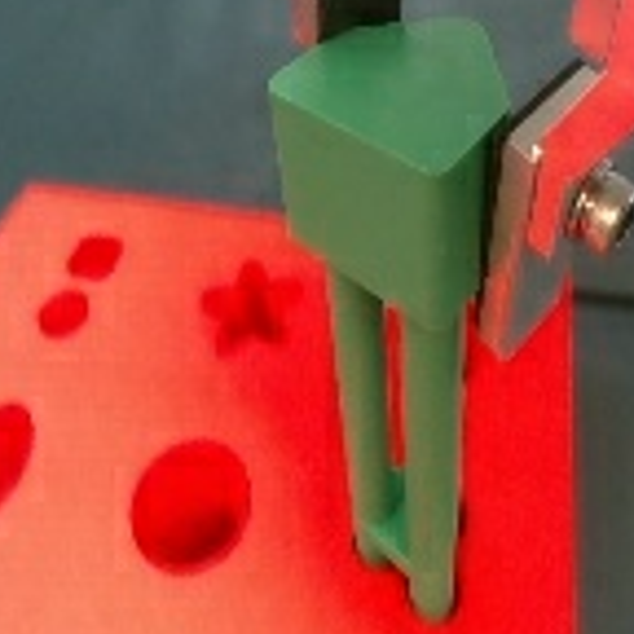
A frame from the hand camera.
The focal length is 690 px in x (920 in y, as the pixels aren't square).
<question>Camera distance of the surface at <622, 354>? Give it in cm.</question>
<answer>29.7 cm.</answer>
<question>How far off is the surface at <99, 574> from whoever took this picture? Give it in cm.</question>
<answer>19.8 cm.</answer>
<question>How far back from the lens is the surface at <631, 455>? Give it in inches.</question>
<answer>10.5 in.</answer>
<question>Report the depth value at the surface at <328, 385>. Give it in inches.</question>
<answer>9.1 in.</answer>
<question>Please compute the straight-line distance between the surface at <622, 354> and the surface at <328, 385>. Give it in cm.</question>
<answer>14.9 cm.</answer>
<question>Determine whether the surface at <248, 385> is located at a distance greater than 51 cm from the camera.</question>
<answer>No.</answer>
